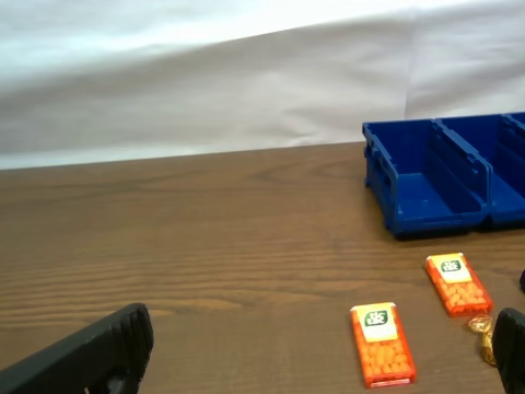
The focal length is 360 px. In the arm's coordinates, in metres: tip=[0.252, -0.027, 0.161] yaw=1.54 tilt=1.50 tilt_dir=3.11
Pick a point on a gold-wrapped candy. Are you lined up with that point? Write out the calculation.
Gold-wrapped candy: at (481, 322)
Spot straight below the gripper: below the picture
Offset right in the picture ≈ 0.124 m
Offset up in the picture ≈ 0.141 m
Picture right, in the arm's axes = (cos(yaw), sin(yaw)) = (cos(1.54), sin(1.54)) = (0.031, 1.000)
Picture up, in the arm's axes = (-sin(yaw), cos(yaw)) = (-1.000, 0.031)
Move = offset right × picture right + offset up × picture up = 0.124 × (0.031, 1.000) + 0.141 × (-1.000, 0.031) = (-0.137, 0.128) m
Target = tip + move = (0.252, -0.027) + (-0.137, 0.128) = (0.115, 0.101) m
Distance to move = √((-0.137)² + 0.128²) = 0.187 m
Lined up (within 0.02 m)? 0.187 ≥ 0.02, so no
